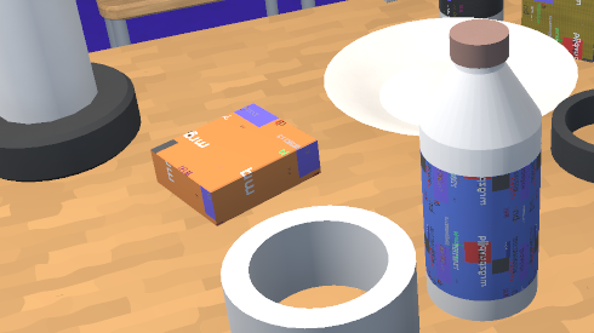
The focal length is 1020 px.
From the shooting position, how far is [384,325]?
0.523m

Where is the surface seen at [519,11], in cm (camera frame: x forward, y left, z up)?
(90.3, -19.9, 13.9)

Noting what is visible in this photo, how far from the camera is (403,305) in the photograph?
53.0 cm

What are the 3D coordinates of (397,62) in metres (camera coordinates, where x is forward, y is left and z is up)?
(0.828, -0.081, 0.085)

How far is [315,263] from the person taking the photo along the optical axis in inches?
23.69

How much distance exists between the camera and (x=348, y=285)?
1.993ft

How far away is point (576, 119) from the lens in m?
0.721

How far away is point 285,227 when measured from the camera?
0.584m

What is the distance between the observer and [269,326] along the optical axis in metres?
0.517

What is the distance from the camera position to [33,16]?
0.705 m

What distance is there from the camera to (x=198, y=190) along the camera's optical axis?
674 millimetres

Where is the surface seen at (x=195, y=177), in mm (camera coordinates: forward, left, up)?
(675, 66, -7)
